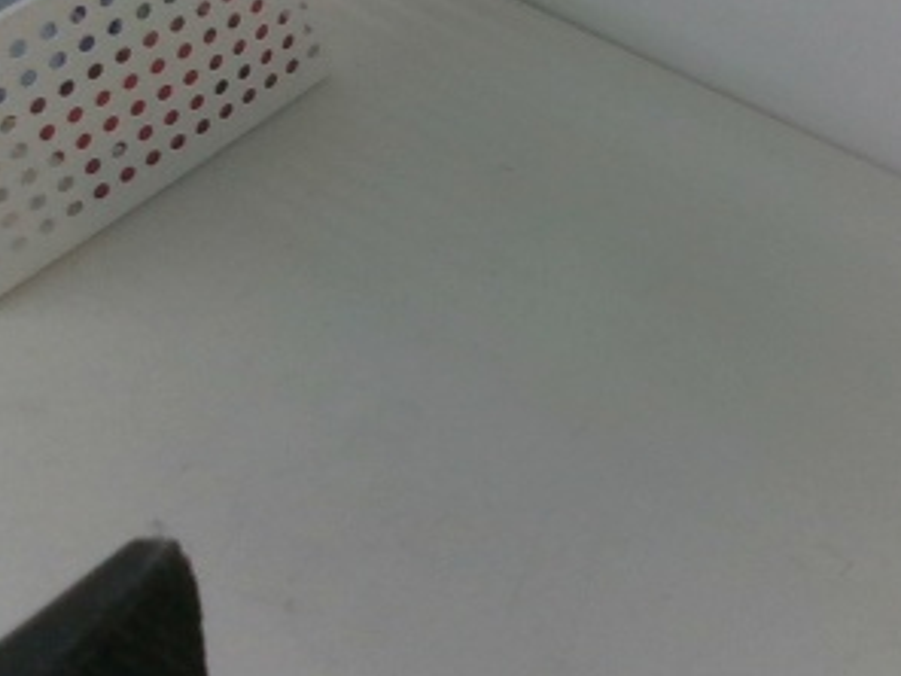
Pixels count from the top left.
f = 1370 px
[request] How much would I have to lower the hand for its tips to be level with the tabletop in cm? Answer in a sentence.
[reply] I'd estimate 36.4 centimeters.
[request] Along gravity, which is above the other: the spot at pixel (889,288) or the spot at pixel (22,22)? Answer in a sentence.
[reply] The spot at pixel (22,22) is higher.
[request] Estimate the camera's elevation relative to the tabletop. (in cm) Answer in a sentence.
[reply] It's 47.3 centimeters up.
